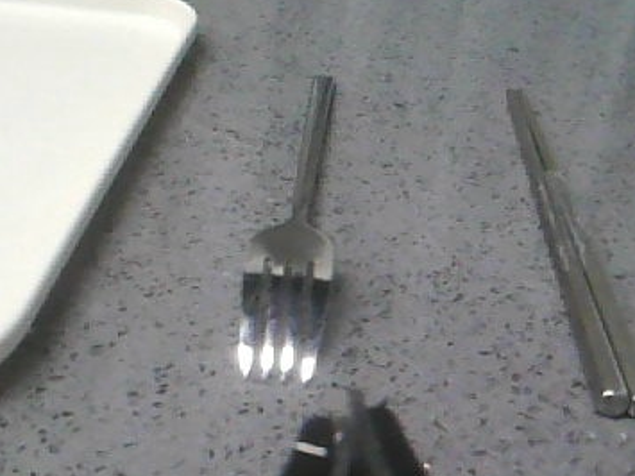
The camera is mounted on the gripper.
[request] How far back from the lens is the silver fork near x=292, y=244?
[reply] 23.5 centimetres
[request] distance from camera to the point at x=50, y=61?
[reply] 35.8 centimetres
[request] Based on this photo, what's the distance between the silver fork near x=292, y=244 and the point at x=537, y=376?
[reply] 7.2 centimetres
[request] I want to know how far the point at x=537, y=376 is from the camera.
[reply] 21.8 centimetres
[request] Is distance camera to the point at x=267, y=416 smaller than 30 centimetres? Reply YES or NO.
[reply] YES
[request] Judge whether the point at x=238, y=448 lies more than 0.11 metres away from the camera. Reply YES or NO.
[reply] YES
